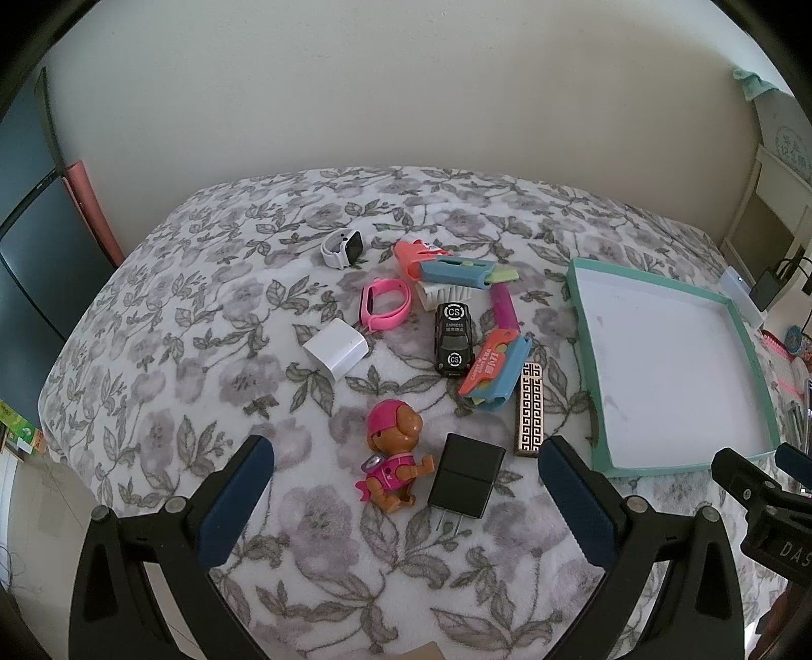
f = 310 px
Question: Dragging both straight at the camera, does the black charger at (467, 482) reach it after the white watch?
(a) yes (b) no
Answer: (b) no

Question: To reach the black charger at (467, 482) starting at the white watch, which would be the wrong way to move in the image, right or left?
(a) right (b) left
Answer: (b) left

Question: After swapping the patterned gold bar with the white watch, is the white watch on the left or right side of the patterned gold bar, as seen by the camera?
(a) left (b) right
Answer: (b) right

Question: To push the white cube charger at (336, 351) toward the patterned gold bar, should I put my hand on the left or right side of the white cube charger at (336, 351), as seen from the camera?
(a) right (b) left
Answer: (b) left

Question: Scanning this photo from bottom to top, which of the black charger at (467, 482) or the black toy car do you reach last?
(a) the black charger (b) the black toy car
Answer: (b) the black toy car

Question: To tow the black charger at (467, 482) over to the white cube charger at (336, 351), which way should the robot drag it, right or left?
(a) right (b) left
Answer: (b) left

